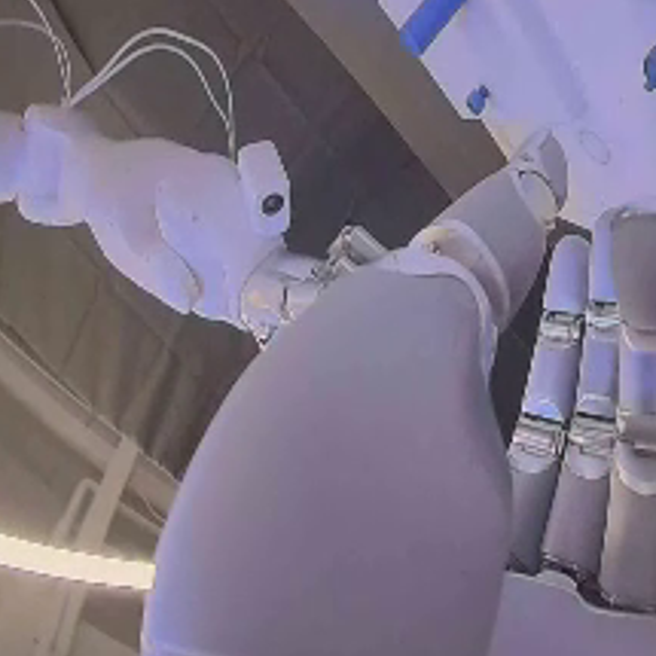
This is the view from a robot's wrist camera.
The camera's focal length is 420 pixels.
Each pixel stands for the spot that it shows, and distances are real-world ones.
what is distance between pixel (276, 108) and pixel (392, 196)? 0.402m
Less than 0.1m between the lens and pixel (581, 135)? No
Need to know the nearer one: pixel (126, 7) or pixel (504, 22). Pixel (504, 22)
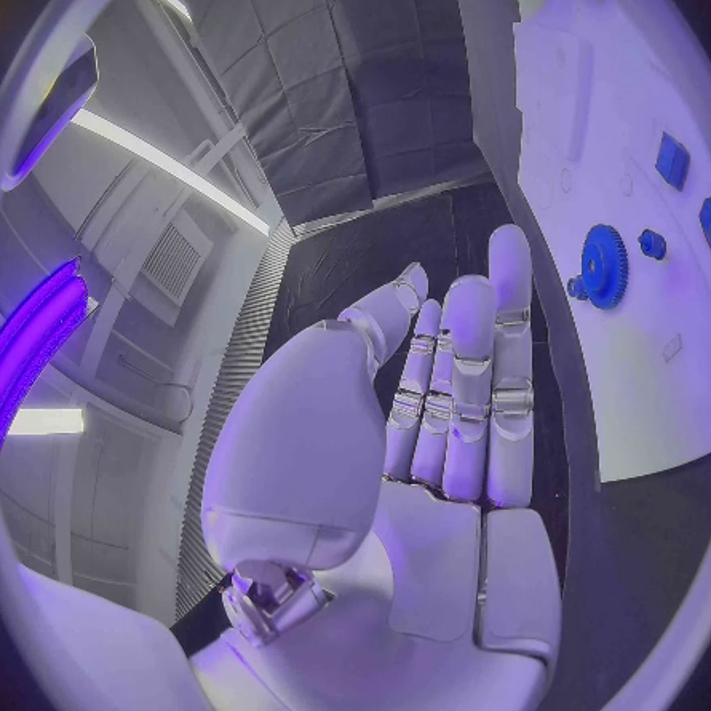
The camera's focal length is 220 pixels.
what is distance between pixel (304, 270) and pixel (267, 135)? 0.671m
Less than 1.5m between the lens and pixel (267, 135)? Yes
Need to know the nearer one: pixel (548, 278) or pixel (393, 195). Pixel (548, 278)
